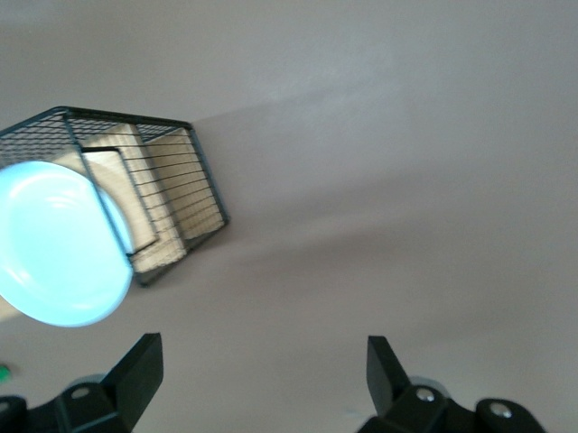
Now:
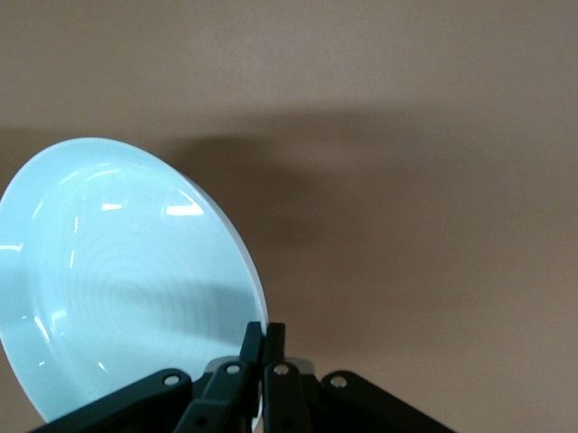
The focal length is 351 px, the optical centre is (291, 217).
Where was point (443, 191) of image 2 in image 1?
out of view
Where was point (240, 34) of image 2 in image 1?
out of view
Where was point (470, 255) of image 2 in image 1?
out of view
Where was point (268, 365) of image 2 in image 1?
on the gripper
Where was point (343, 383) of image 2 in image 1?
on the gripper
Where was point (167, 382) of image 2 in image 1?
on the gripper
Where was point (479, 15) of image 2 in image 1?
out of view
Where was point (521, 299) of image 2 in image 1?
out of view
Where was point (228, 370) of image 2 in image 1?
on the gripper
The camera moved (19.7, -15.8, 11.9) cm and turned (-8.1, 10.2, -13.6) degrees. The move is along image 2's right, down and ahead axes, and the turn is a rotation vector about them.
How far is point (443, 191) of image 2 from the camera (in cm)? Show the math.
In image 1: out of view, so can't triangulate
Depth by eye ≈ 34.1 cm
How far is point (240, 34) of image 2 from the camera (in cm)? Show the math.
In image 1: out of view, so can't triangulate
Depth by eye ≈ 29.6 cm
